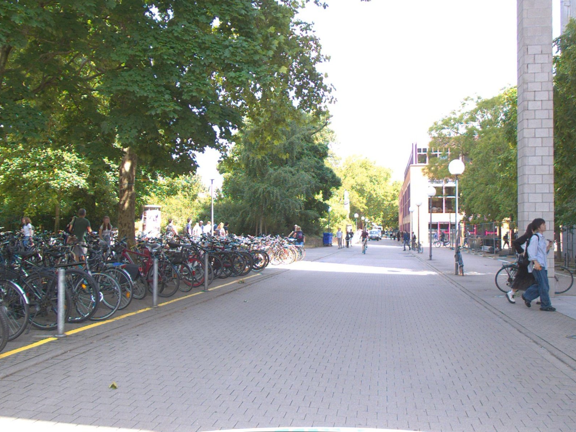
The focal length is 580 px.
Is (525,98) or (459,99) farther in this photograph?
(459,99)

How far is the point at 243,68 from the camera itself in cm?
924

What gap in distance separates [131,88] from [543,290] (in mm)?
8057

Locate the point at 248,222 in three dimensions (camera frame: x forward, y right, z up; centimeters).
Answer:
(4600, -310, -47)

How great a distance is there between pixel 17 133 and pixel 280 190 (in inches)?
1412

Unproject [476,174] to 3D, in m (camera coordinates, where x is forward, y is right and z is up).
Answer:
(34.60, 11.21, 2.36)

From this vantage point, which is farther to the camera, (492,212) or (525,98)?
(492,212)

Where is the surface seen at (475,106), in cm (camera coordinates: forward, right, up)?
(5056, 1632, 910)

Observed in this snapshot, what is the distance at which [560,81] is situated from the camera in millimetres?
16182

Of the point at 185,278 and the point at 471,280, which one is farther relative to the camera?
the point at 471,280

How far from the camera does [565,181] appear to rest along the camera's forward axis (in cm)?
1765

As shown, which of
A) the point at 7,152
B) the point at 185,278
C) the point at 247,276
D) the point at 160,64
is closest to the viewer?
the point at 160,64

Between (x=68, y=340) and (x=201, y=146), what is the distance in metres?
5.66

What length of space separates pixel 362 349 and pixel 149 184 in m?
35.0

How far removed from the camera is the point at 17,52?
742cm

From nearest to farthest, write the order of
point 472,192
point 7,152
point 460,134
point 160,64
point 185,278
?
1. point 160,64
2. point 185,278
3. point 7,152
4. point 472,192
5. point 460,134

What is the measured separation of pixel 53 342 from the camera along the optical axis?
22.9ft

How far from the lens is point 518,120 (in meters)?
13.7

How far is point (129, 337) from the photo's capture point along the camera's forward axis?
757 cm

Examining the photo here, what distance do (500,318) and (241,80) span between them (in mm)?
5846

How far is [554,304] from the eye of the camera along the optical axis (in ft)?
37.6

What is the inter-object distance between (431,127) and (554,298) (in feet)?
142

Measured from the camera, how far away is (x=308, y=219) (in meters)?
58.5
